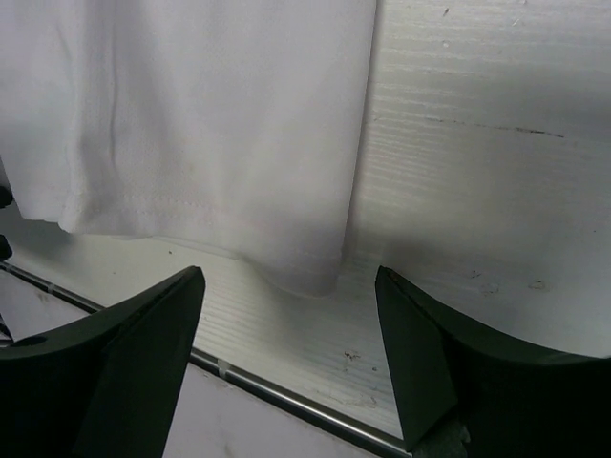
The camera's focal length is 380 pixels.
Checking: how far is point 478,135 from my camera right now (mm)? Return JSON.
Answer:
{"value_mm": 111}
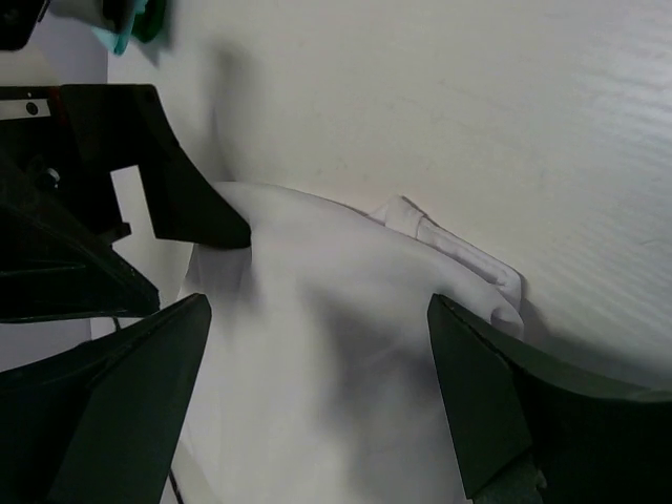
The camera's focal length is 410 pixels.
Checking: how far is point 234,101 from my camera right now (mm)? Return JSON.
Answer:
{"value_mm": 268}
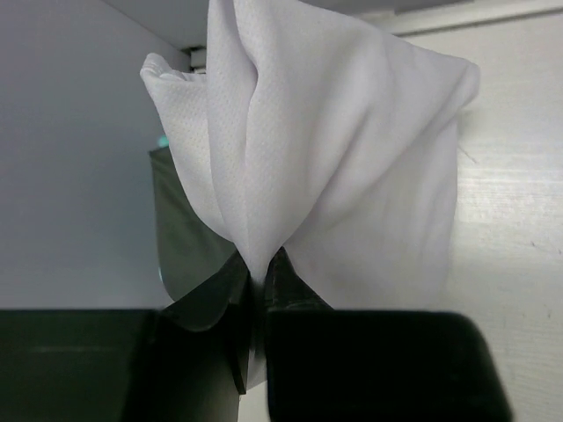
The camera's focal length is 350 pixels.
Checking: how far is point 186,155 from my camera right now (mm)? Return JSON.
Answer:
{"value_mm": 142}
